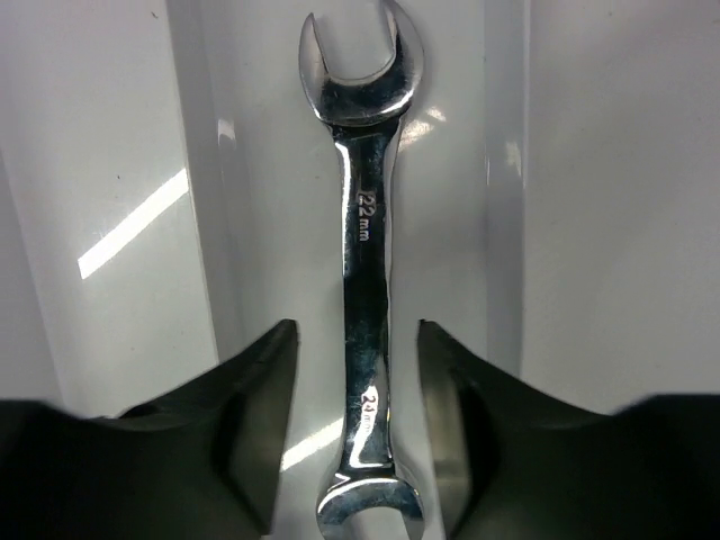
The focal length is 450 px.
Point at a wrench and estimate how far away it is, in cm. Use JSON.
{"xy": [361, 111], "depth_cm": 15.0}
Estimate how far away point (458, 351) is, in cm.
11.0
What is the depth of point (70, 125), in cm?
15.8
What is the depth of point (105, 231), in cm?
16.7
